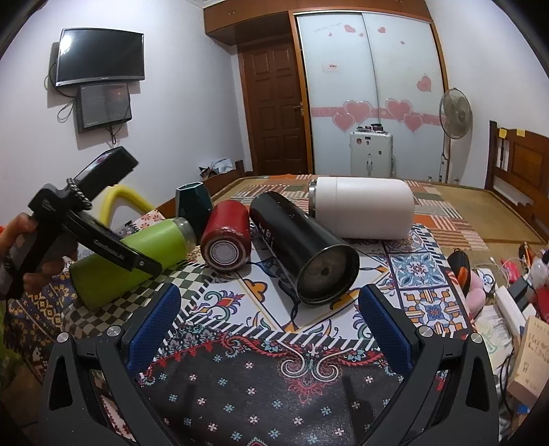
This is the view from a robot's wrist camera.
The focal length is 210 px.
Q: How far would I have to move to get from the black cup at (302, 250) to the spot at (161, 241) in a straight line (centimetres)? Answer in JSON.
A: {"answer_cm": 18}
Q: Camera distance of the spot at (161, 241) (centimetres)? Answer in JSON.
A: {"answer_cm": 24}
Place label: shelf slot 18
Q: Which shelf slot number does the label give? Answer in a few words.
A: Shelf slot 18
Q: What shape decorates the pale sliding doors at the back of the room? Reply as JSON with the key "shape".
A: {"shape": "heart"}
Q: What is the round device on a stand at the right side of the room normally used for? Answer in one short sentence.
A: It is a fan, used to blow air and cool people down.
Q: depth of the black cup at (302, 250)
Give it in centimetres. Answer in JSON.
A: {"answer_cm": 17}
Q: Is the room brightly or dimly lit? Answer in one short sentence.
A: The room is brightly lit.
